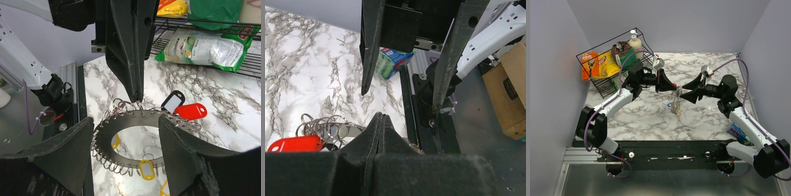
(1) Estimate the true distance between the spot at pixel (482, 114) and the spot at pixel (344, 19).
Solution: 58.7 centimeters.
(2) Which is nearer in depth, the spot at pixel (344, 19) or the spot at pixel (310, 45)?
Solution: The spot at pixel (310, 45).
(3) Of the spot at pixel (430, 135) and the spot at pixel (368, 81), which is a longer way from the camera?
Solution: The spot at pixel (430, 135).
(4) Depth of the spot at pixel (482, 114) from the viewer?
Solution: 66.5 centimeters.
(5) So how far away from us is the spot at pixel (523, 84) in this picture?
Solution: 58.4 centimeters.
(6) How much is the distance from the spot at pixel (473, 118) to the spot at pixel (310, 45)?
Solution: 56.1 centimeters.
